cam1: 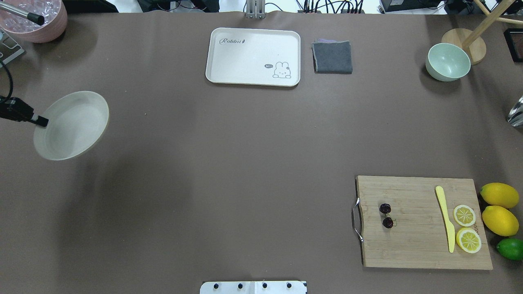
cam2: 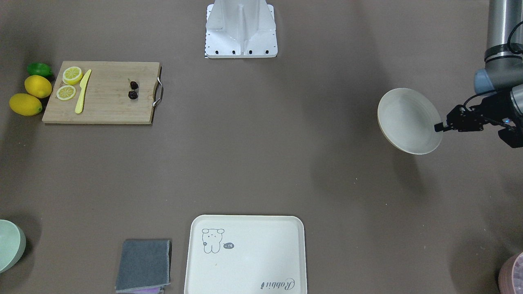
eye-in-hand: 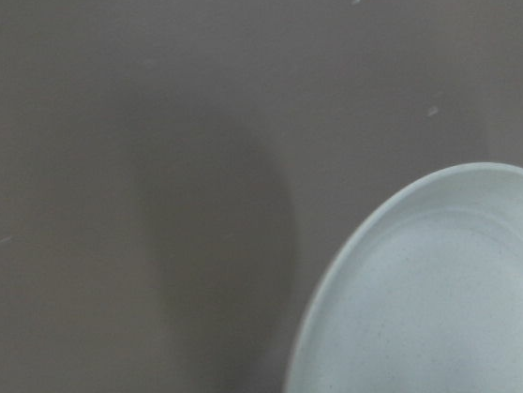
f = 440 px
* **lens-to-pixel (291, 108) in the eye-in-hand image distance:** 10.5 in
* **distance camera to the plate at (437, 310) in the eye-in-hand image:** 7.8 in
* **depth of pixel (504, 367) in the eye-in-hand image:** 8.2 in
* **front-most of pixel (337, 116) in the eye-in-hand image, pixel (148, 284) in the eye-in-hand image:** pixel (148, 284) in the eye-in-hand image
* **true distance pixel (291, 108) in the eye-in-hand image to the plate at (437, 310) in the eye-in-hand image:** 5.5 in
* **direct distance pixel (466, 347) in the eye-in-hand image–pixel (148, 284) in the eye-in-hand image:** 6.1 in
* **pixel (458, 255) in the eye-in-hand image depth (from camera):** 8.0 in
